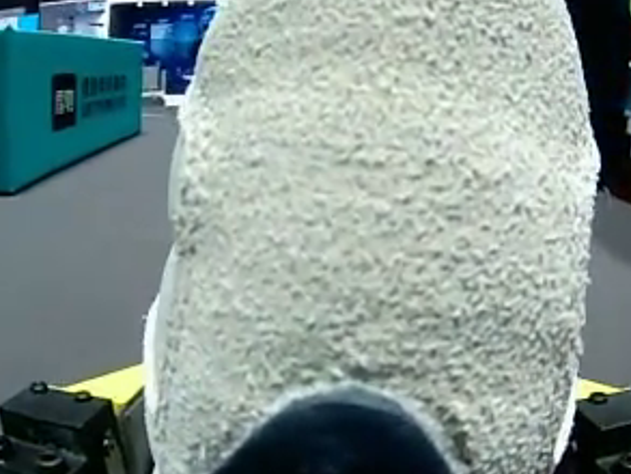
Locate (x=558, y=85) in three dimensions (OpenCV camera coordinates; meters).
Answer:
(0.035, -0.022, 0.056)

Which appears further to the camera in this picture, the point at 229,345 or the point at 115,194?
the point at 115,194

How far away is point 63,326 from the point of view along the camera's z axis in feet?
0.56

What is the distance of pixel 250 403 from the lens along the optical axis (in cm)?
5.8

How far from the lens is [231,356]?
0.06 metres

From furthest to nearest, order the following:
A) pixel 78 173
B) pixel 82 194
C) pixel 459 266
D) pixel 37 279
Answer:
1. pixel 78 173
2. pixel 82 194
3. pixel 37 279
4. pixel 459 266

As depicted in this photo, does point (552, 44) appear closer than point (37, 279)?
Yes

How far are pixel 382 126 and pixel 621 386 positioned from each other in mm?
157

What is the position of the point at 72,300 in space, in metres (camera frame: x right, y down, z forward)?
(-0.114, 0.031, 0.191)

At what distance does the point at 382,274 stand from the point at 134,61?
644mm

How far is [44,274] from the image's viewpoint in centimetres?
21.2

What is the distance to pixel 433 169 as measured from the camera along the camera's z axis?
56 millimetres

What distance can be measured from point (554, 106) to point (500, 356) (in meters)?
0.04

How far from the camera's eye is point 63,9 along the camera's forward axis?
187.80 inches

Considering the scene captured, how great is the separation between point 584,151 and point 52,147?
456 mm

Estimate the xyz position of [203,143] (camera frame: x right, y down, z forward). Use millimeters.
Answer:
(-16, -13, 61)

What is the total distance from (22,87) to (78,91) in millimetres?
117

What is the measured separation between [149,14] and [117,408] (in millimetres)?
6114

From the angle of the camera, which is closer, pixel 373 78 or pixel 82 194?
pixel 373 78

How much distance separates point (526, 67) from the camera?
5.5cm

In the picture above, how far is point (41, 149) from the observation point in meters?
0.37

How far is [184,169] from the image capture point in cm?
6.3

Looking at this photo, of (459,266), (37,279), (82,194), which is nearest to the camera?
(459,266)
